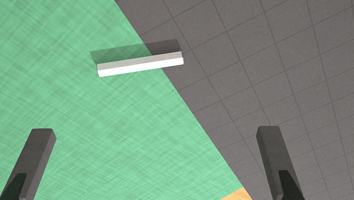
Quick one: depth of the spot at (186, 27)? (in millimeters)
178
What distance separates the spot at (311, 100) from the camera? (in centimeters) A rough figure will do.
22
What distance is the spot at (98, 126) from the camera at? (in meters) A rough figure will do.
0.22
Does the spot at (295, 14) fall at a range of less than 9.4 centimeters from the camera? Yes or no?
no
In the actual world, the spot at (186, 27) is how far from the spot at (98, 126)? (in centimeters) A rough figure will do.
10
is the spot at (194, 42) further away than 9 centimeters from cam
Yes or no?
yes
